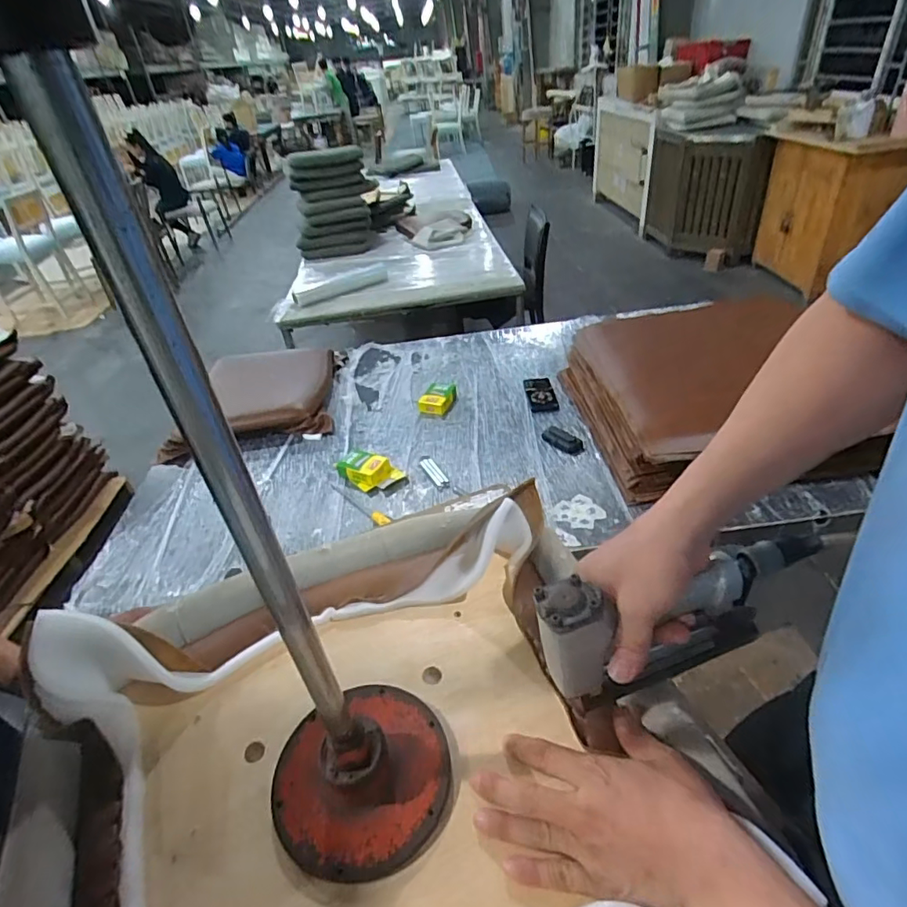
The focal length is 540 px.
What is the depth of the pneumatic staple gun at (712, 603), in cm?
45.9
